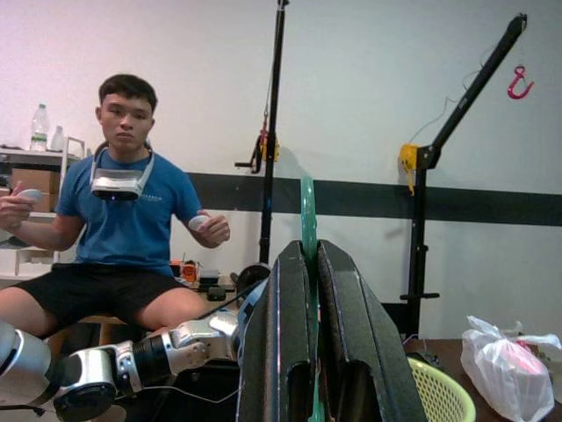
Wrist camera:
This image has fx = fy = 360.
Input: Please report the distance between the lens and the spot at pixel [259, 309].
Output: 0.074 m
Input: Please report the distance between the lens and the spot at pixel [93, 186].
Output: 1.113 m
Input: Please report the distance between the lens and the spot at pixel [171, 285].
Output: 1.136 m
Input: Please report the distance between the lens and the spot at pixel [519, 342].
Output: 0.826 m
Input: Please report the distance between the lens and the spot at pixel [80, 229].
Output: 1.266 m
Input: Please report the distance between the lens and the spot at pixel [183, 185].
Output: 1.303 m
